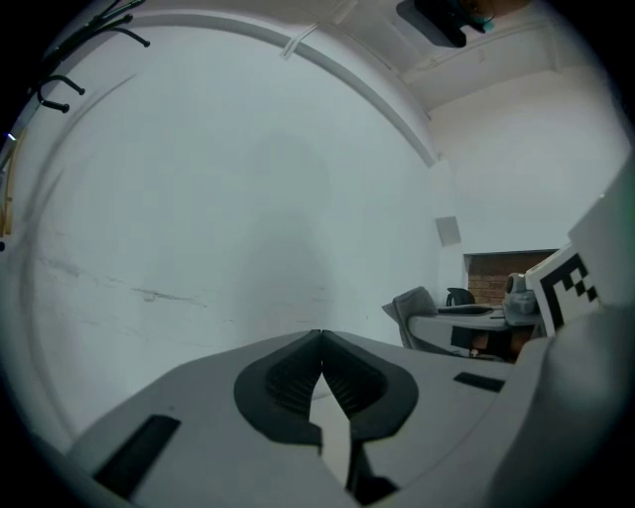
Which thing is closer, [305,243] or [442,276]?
[305,243]

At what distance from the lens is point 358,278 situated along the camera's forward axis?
1.498 feet

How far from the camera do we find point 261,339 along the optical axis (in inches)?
11.75

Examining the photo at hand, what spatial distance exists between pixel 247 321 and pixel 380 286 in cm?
43.5

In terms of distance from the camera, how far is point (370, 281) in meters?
0.484

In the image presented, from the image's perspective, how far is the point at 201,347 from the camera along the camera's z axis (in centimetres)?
23.2

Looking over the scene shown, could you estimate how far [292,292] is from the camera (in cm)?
34.6

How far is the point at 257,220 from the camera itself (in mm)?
317

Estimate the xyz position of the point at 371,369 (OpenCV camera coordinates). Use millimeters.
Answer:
(25, 55, 60)

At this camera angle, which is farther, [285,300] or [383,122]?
[383,122]

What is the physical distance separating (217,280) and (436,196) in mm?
1292

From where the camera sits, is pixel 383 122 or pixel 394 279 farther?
pixel 383 122

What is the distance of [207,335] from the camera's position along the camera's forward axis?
243 mm

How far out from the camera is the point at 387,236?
1.815 feet

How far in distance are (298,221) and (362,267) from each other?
0.249 m

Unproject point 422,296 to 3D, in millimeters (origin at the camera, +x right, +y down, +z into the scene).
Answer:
(124, 50, 158)

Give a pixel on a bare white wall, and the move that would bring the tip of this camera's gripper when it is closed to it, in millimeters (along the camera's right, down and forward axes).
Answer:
(227, 197), offset (-208, -178, 175)

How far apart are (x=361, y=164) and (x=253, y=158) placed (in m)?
0.397
